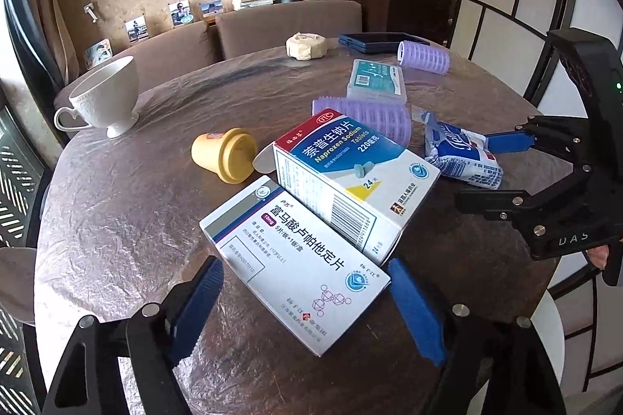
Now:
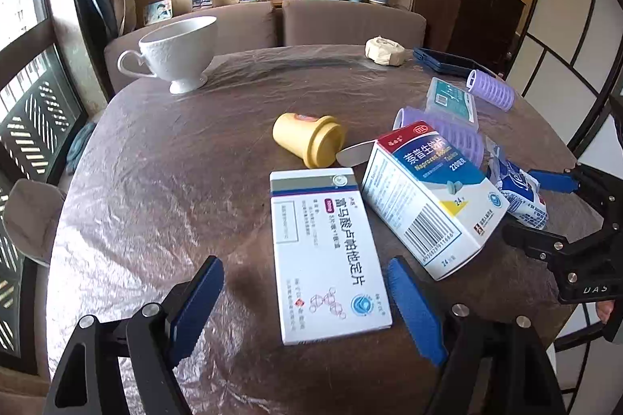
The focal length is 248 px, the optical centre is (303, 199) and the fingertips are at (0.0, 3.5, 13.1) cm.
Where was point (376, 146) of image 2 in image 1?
[275, 148]
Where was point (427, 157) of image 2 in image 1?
[330, 144]
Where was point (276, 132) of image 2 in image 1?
[194, 155]
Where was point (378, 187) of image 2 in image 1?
[292, 188]
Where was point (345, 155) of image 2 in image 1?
[260, 163]
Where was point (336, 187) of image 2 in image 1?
[263, 199]
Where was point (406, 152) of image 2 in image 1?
[306, 146]
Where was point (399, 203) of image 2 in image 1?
[313, 199]
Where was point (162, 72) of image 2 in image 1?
[95, 121]
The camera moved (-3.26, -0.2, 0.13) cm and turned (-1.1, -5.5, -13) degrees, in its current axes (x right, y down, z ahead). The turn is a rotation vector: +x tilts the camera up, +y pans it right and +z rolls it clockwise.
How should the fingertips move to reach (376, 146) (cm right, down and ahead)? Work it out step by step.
Same point in image 1: (275, 148)
Lens distortion: small
With the camera's turn undone = (275, 148) rotated by (1.1, 5.5, 13) degrees = (311, 141)
Disparity in x = 311 - 376 = -65 px
Pixels from centre = 311 - 303 = 8 px
Depth = (focal length · move right - pixels from centre · move ahead) / disparity = (248 · (-3.26) - 8 · 0.13) / (-65) = (-808.48 - 1.04) / (-65) = -809.52 / (-65) = 12.5 cm
Right of the camera ≈ 3.8 cm
Down from the camera ≈ -2.7 cm
Offset = (right, down, depth) - fingertips = (3.8, -2.7, 12.5) - (0.0, 3.5, 13.1) = (3.8, -6.2, -0.6) cm
Is that point where the fingertips would close? no
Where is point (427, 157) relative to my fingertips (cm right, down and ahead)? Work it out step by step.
Same point in image 1: (330, 144)
Lens distortion: too large to triangulate
Estimated depth ≈ 11.2 cm
Right of the camera ≈ 6.2 cm
Down from the camera ≈ -2.1 cm
Offset = (right, down, depth) - fingertips = (6.2, -2.1, 11.2) - (0.0, 3.5, 13.1) = (6.2, -5.6, -1.9) cm
Is that point where the fingertips would close? no
